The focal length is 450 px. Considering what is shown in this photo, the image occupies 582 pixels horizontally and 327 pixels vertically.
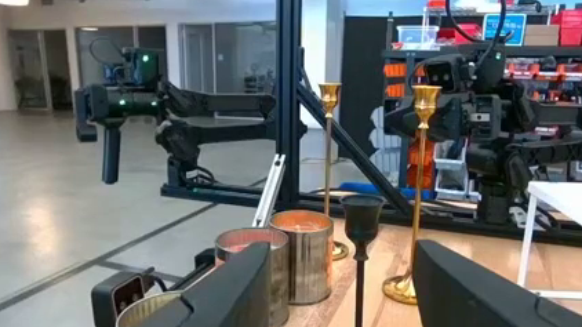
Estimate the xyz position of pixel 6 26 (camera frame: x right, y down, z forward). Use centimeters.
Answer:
(-323.9, -154.7, 517.7)

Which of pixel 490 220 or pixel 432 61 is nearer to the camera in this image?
pixel 432 61

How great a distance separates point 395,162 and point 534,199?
8.092 feet

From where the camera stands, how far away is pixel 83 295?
2156 millimetres

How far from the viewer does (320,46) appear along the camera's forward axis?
5031 mm

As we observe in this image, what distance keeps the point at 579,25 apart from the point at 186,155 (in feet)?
6.55

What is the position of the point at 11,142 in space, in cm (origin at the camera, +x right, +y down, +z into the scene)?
(-320.7, -23.3, 517.3)

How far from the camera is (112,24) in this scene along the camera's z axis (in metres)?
5.20

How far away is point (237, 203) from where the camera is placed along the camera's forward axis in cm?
88.0

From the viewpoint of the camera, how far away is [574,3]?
4342mm

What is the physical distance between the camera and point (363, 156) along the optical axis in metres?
0.78

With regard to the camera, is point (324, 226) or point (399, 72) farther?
point (399, 72)

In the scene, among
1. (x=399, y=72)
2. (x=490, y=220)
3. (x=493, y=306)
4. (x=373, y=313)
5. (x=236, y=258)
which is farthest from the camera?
(x=399, y=72)

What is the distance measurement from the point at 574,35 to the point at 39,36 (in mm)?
5318

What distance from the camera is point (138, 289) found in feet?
1.48

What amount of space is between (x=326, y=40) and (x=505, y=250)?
4.59 metres

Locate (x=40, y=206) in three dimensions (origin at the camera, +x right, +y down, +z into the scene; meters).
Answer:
(-1.982, 0.341, 3.544)

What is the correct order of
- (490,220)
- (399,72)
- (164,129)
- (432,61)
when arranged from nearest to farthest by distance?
(432,61)
(490,220)
(164,129)
(399,72)

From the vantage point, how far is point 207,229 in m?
3.08

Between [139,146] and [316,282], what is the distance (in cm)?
519.7

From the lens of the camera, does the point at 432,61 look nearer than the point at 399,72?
Yes

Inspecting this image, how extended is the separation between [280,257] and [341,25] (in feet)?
15.85

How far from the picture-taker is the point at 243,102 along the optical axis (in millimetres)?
882
